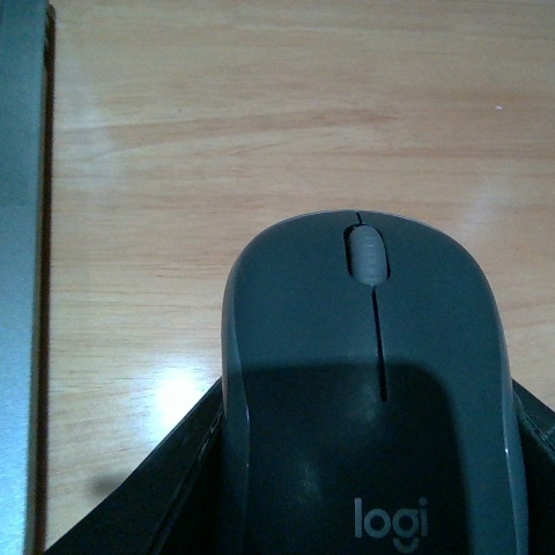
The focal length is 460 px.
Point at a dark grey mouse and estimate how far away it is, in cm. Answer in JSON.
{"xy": [370, 428], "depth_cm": 7.3}
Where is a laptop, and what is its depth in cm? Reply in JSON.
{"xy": [0, 35], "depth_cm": 16.7}
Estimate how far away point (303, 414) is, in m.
0.074
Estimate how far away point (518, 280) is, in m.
0.158
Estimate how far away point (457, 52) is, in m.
0.239
